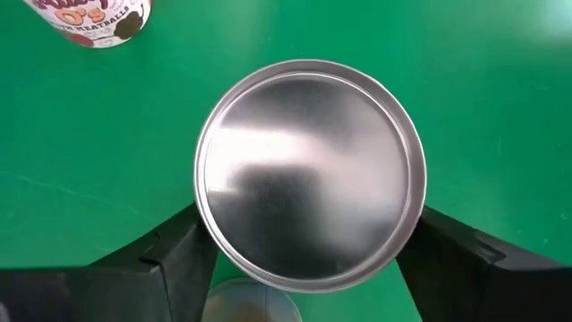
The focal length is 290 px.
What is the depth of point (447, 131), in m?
0.194
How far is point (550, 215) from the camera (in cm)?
19.0
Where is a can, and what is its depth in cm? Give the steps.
Pixel: (310, 178)
Opposite edges: (310, 60), (310, 292)
Size in pixels = 292 - 60 = 232 px
Real size ≈ 6.3 cm
Distance = focal length * real size / size in pixels = 290 * 6.3 / 232 = 7.9 cm
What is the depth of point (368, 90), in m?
0.083
